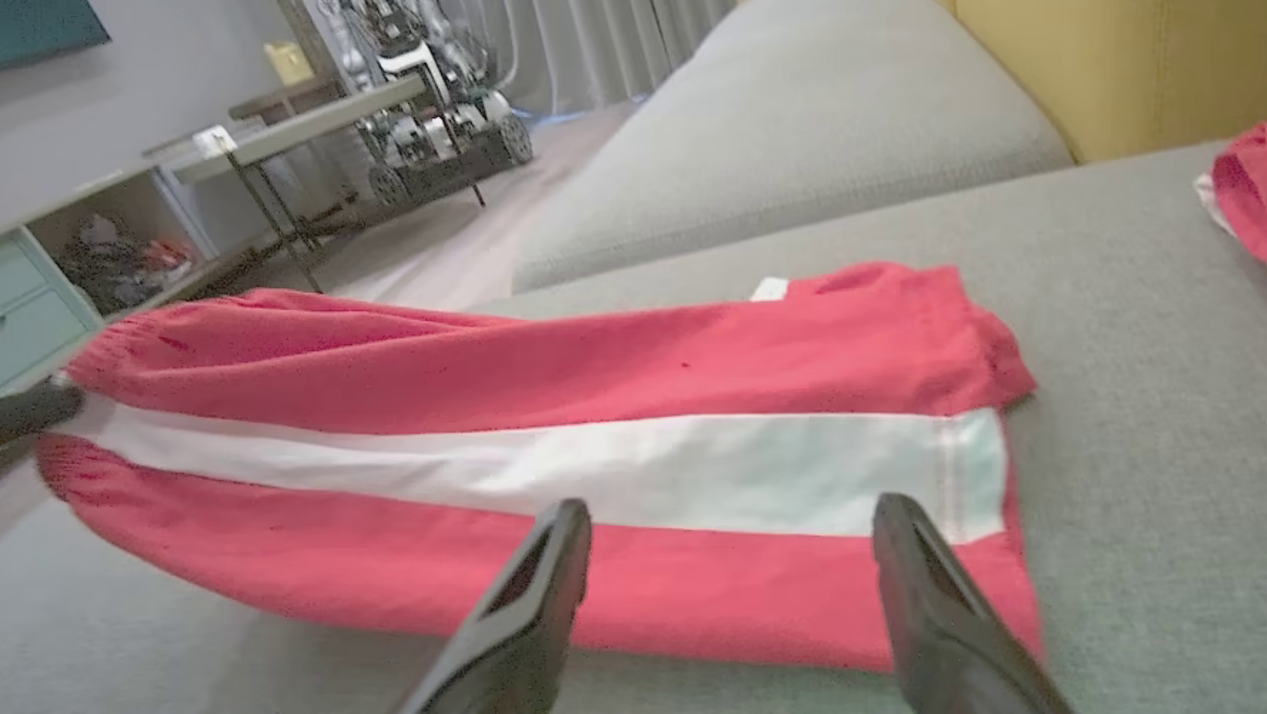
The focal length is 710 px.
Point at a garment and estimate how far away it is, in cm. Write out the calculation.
Location: (321, 447)
Endpoints: (52, 486), (1009, 464)
Apparent size = √((1009 − 52)² + (486 − 464)²) = 957 px
Actual size ≈ 30.4 cm
Distance = focal length × actual size / apparent size = 710 × 30.4 / 957 = 22.6 cm
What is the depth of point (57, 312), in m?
1.90
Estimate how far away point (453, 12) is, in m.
3.70
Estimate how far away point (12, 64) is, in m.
2.12
